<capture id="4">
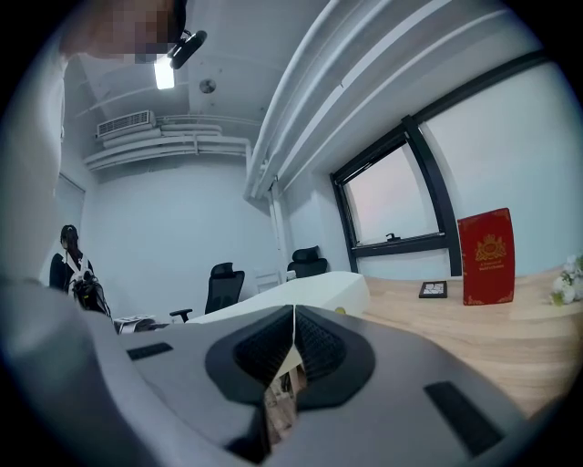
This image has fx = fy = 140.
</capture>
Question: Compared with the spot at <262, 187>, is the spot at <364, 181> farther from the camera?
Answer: No

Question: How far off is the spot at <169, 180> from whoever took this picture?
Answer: Approx. 1.68 meters

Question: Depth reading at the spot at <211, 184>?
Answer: Approx. 1.97 meters

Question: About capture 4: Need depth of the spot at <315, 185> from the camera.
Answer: Approx. 1.35 meters

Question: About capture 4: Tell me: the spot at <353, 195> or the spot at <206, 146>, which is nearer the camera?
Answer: The spot at <353, 195>

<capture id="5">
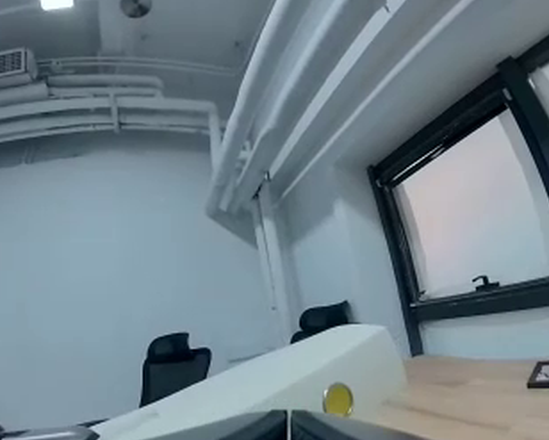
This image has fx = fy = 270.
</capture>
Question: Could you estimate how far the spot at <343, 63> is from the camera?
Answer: Approx. 1.19 meters

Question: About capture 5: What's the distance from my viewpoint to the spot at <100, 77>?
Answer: Approx. 1.92 meters

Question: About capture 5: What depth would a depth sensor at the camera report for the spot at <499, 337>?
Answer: Approx. 0.87 meters

